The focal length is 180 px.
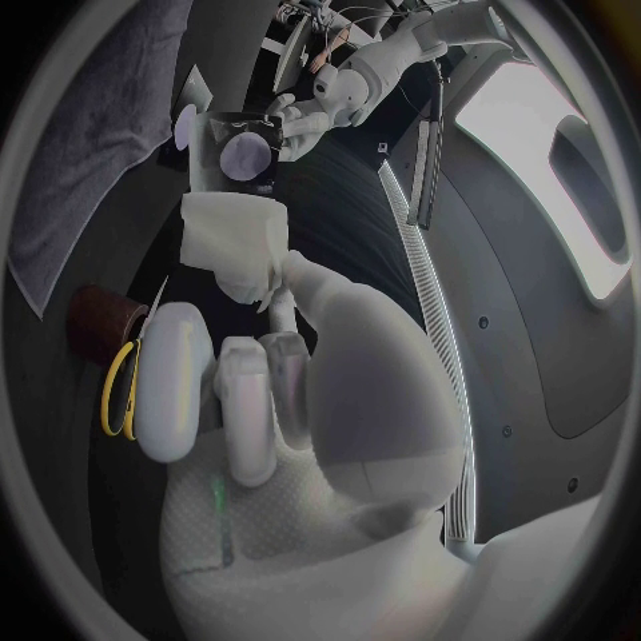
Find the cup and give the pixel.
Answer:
(107, 319)

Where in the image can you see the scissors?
(122,387)

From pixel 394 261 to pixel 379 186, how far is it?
46.05 inches

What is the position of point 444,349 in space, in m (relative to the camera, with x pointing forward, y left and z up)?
(1.229, -1.038, -0.188)

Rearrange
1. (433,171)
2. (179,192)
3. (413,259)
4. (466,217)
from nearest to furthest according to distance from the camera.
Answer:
(179,192)
(433,171)
(466,217)
(413,259)

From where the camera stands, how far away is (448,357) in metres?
1.19

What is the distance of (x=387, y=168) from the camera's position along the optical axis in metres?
2.13

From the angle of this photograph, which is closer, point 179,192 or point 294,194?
point 179,192

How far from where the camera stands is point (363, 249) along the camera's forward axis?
1370 millimetres

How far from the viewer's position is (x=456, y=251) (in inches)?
48.41

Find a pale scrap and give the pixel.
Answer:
(233, 247)

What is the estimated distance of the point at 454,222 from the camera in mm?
1247

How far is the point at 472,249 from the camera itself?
109.2 cm

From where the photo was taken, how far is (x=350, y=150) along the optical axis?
2136 millimetres

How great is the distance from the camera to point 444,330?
1.26 metres

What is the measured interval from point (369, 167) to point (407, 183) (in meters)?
0.69

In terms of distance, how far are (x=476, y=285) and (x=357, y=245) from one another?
0.99 metres

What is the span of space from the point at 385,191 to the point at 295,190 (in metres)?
1.55

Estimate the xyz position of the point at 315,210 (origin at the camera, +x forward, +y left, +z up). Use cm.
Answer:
(124.9, 0.2, 66.2)

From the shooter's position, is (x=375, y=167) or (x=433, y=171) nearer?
(x=433, y=171)
